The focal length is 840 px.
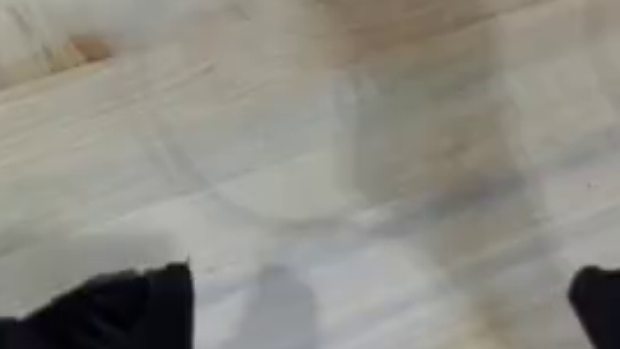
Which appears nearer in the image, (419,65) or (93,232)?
(93,232)

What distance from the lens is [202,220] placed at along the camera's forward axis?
50.2 centimetres

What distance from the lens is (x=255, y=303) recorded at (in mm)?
507

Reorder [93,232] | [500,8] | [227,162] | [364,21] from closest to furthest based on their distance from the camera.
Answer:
[93,232], [227,162], [364,21], [500,8]

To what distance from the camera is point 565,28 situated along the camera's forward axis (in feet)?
2.001

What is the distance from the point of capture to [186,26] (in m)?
0.514

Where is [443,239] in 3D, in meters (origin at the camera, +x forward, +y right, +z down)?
(0.558, 0.084, 0.042)

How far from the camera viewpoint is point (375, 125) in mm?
550

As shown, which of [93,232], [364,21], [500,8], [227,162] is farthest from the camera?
[500,8]

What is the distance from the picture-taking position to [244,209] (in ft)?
1.682

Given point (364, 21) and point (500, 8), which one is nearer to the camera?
point (364, 21)

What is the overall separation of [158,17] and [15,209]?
0.145 meters

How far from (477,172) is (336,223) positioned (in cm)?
10.5

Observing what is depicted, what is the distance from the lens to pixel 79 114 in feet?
1.587

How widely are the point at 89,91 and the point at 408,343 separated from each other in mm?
253

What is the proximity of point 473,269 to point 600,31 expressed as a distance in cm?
19.3

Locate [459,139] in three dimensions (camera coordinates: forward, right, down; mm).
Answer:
(571, 95, -22)

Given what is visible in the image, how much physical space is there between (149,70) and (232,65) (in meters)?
0.052

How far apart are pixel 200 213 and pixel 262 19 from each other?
5.07 inches

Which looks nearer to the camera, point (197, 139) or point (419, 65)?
point (197, 139)

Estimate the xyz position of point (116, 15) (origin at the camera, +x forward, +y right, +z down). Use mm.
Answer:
(500, -116, -96)

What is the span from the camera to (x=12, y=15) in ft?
1.566

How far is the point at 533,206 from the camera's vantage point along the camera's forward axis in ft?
1.915
